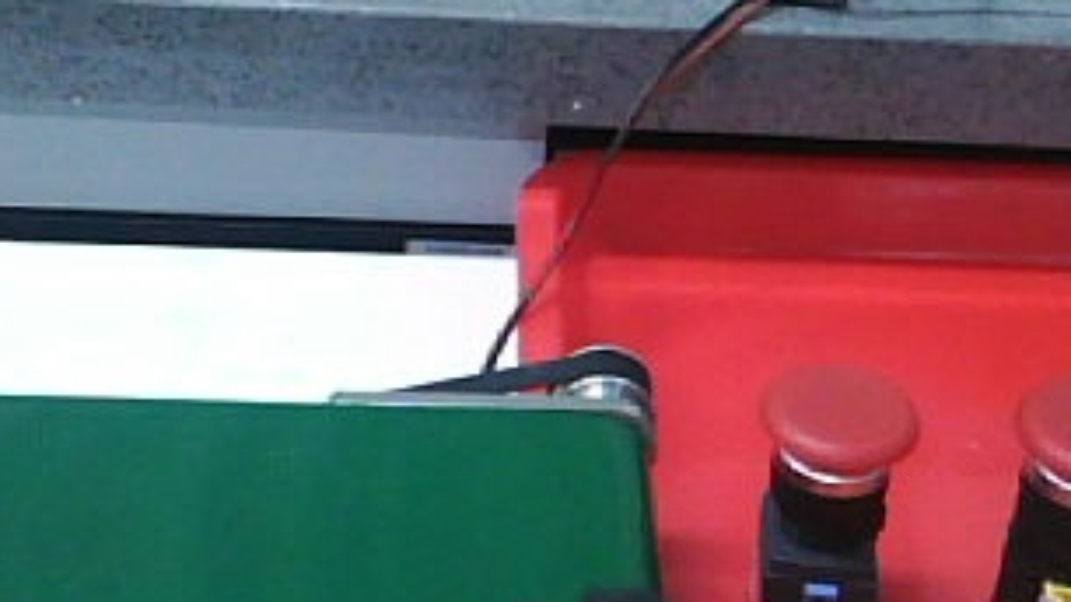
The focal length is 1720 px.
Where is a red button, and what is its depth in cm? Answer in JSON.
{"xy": [841, 421], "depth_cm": 41.0}
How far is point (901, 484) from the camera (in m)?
0.51
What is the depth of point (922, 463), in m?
0.52
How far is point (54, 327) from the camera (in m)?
0.56
